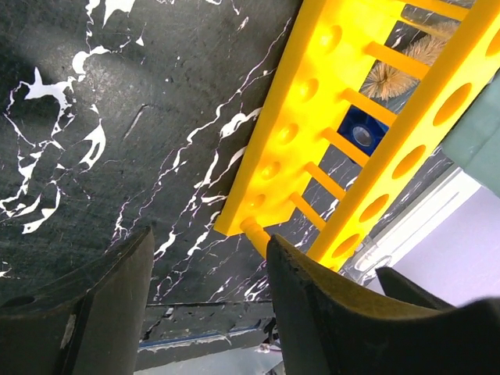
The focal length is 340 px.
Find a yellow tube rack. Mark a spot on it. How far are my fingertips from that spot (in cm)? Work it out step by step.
Where the fingertips would meet: pixel (207, 231), depth ≈ 14.9 cm
Yellow tube rack: pixel (334, 47), depth ≈ 19.9 cm
Ahead = object depth - fingertip depth = 19.9 - 14.9 = 5.0 cm
Right of the fingertips ≈ 7.5 cm
Down from the fingertips ≈ -10.3 cm
Total distance = √(ahead² + right² + down²) = √(5.0² + 7.5² + (-10.3)²) = 13.7 cm
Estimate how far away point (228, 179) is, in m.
0.26
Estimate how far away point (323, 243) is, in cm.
19.3
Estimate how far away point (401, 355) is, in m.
0.05
